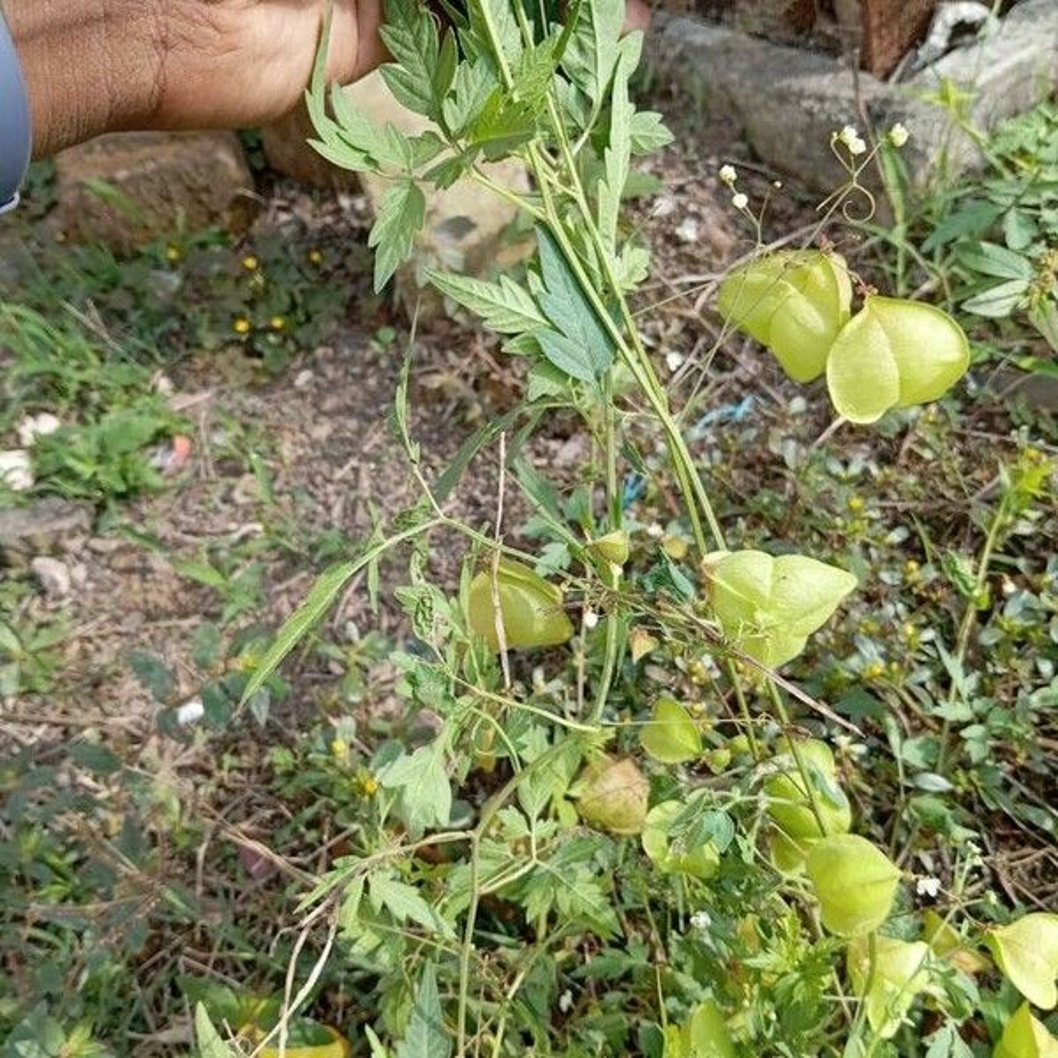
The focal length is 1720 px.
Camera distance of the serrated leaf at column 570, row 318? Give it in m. ~0.478 meters
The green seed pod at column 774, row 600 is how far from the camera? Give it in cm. ~47.7 centimeters
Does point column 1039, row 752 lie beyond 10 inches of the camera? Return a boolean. True
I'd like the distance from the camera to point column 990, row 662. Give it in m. ~0.672 meters
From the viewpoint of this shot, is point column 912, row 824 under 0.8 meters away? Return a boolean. True
